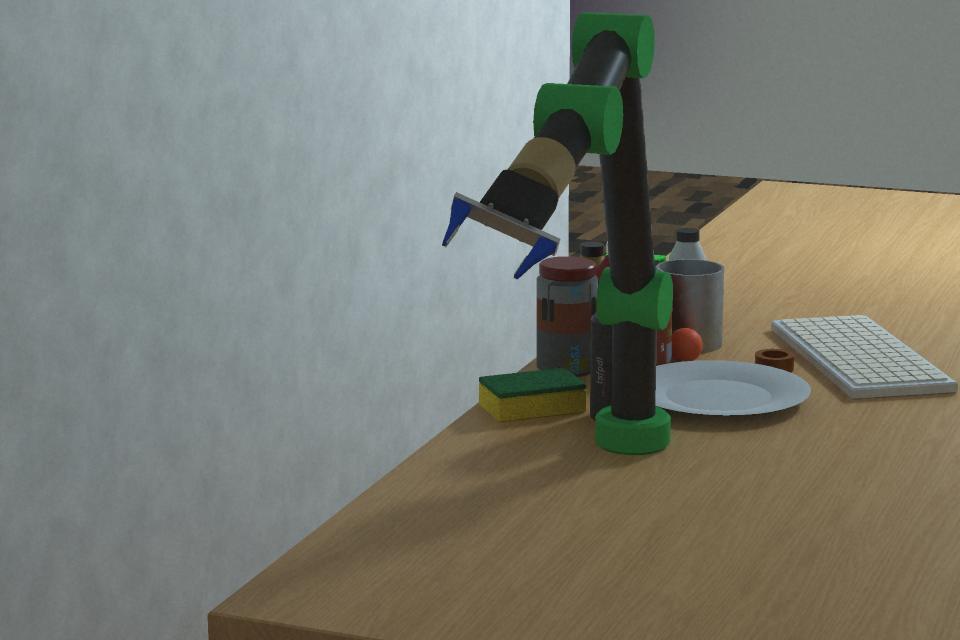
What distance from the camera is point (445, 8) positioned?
3174 mm

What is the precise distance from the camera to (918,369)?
2.51 meters

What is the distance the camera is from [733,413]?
2.36 metres

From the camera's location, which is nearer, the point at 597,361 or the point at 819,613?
the point at 819,613

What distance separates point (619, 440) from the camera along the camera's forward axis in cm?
226.3

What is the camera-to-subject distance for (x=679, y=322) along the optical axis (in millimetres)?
2626

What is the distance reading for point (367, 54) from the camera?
2.93 metres

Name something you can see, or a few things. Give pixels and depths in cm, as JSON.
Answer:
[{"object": "ball", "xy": [686, 345], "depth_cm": 257.3}, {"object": "sponge", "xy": [532, 394], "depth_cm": 237.9}]

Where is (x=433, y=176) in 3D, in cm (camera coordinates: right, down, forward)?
(-7.0, -21.7, 319.3)

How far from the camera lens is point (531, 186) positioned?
184.9cm

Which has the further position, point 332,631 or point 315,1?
point 315,1

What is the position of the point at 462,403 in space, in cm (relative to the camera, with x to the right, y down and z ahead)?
(-2.8, 13.5, 339.8)

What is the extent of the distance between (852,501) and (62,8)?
0.96 meters

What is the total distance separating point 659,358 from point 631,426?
295mm

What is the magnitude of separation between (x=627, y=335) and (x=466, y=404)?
118.8 cm

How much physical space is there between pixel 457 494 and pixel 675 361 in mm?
536

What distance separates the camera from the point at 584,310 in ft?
8.25

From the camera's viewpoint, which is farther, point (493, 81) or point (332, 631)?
point (493, 81)
